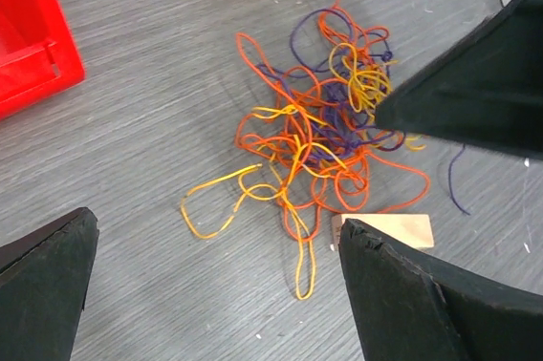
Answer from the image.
### How long is a straight line from the fingertips to the red plastic bin at <25, 70>?
14.5 cm

